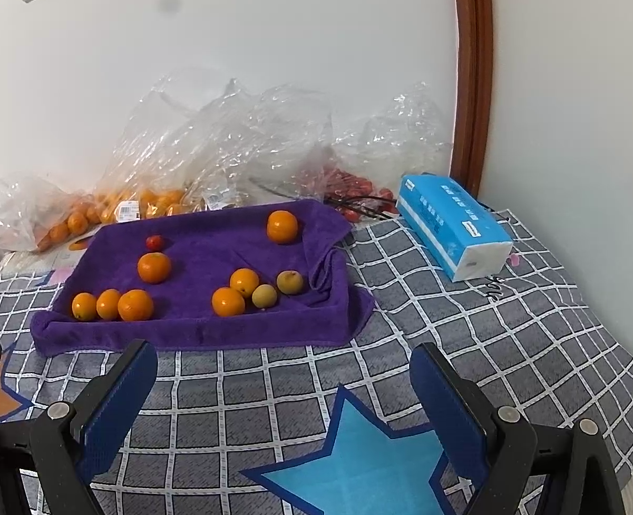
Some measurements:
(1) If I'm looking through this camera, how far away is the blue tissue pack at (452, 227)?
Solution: I'd estimate 34.1 centimeters.
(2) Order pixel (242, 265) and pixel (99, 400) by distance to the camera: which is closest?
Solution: Pixel (99, 400) sits closer.
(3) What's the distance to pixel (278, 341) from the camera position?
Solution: It's 29.2 centimeters away.
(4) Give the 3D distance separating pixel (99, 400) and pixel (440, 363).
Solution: Estimated: 10.0 centimeters.
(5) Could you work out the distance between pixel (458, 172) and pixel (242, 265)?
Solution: Just about 50.4 centimeters.
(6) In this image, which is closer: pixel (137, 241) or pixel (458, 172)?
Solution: Pixel (137, 241), I think.
